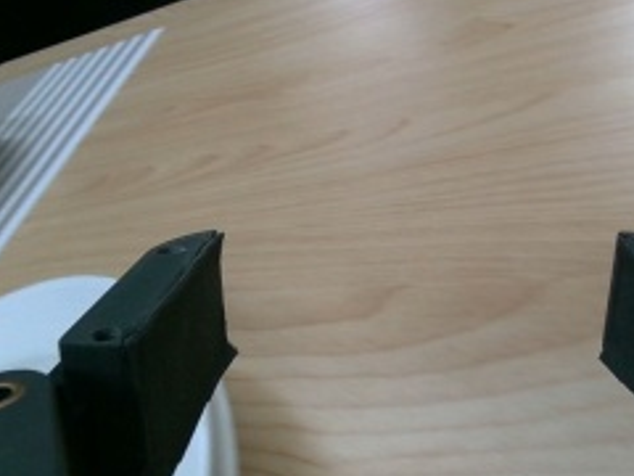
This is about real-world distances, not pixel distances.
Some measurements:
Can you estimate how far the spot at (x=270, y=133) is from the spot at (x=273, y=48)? 99 mm
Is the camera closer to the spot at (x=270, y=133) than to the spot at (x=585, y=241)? no
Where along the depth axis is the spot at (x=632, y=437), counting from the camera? 144 mm
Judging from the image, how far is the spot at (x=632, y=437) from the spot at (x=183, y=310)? 126 mm
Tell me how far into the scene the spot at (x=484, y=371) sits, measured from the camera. 175 mm
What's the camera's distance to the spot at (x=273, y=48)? 390 mm
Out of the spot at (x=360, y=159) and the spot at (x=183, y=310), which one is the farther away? the spot at (x=360, y=159)
